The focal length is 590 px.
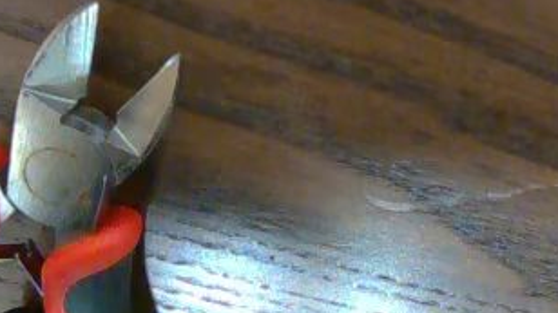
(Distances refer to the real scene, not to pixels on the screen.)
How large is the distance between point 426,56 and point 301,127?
0.020 meters

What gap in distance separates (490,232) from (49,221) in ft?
0.204

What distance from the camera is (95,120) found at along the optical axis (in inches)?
3.13

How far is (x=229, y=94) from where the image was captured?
0.081 metres

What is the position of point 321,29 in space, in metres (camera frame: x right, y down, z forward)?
(0.006, -0.016, 0.076)

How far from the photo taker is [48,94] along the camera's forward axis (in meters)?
0.078

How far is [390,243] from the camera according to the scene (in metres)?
0.089

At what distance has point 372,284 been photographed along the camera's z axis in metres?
0.092

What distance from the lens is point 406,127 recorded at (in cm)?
8.0

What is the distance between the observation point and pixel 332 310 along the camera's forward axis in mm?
95

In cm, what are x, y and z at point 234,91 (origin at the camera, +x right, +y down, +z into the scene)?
(-0.6, -0.9, 8.1)

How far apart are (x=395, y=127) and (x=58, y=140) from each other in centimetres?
4.4

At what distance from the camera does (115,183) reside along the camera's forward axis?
3.28 inches

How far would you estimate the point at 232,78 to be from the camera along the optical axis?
3.15 inches

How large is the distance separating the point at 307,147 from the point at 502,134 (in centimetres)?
2.7

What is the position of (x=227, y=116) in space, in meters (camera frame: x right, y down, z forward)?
(-0.007, -0.006, 0.082)

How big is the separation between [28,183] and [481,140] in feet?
0.200
